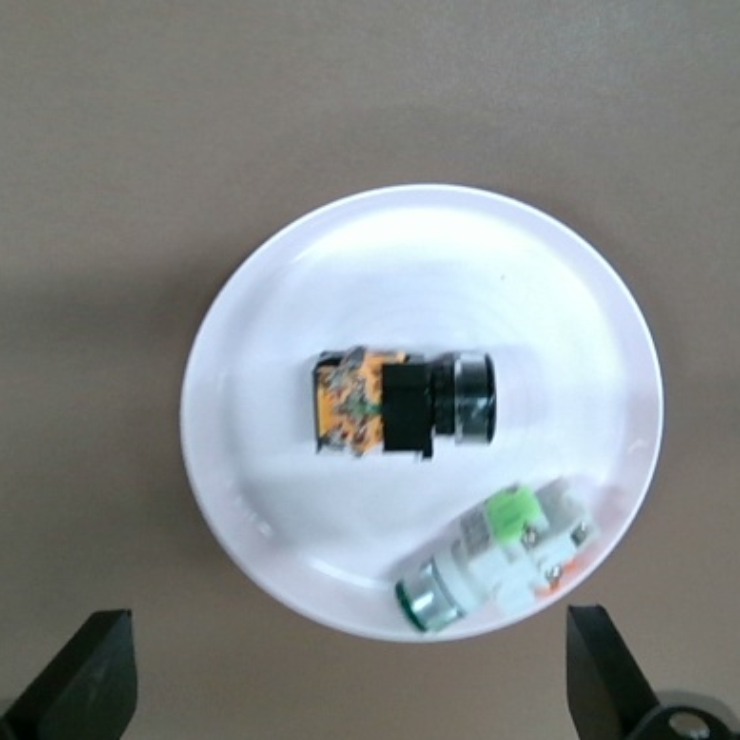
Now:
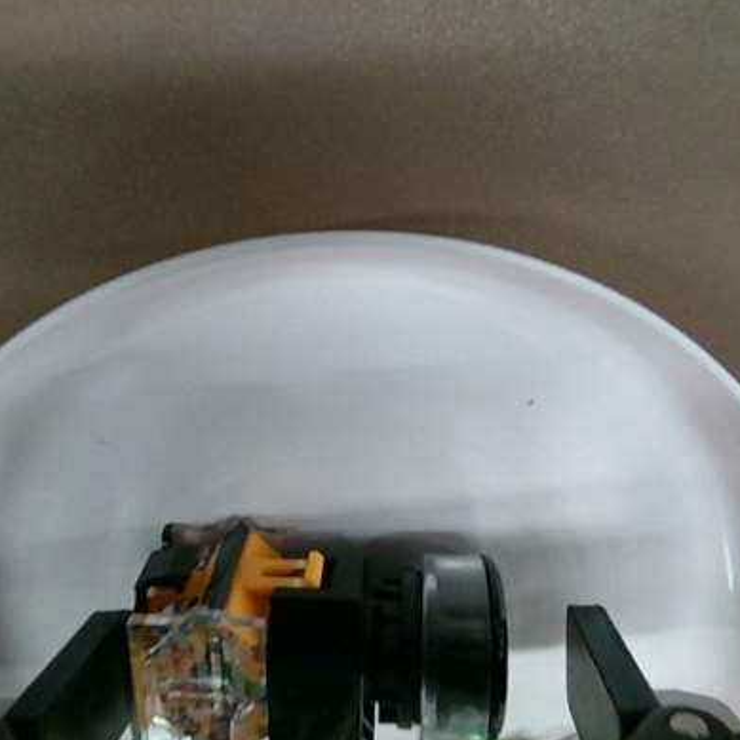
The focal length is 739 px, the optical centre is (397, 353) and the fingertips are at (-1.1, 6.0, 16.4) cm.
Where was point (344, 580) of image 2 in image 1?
[416, 360]
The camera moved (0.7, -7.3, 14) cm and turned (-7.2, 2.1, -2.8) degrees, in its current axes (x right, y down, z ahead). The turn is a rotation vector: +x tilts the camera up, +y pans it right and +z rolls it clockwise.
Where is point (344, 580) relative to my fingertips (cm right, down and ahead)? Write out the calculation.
In image 1: (416, 360)
Lens distortion: small
Corrected for the turn = (416, 360) rotated by (7.2, -2.1, 2.8) degrees = (391, 267)
Parallax in y = 267 - 580 = -313 px
Pixels from centre = 267 - 353 = -86 px
Depth = (focal length * move down - pixels from centre * move ahead) / parallax = (739 * (-7.3) - (-86) * 14) / (-313) = (-5394.7 - (-1204)) / (-313) = -4190.7 / (-313) = 13.4 cm
Right of the camera = (x - centre x) * depth / focal length = (344 - 397) * 13.4 / 739 = -1.0 cm
Down from the camera = (y - centre y) * depth / focal length = (580 - 353) * 13.4 / 739 = 4.1 cm
From the fingertips = (right, down, depth) - fingertips = (-1.0, 4.1, 13.4) - (-1.1, 6.0, 16.4) = (0.1, -1.9, -3.0) cm
If I closed now, would that point be between the fingertips? no
